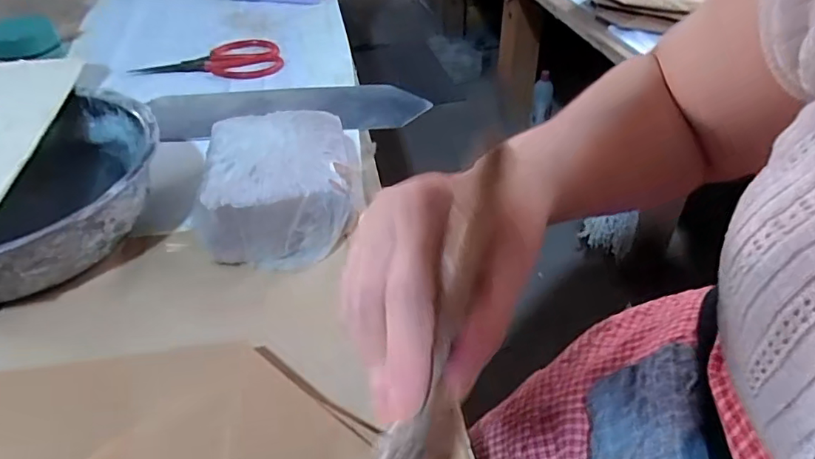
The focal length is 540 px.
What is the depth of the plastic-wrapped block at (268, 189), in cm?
47.0
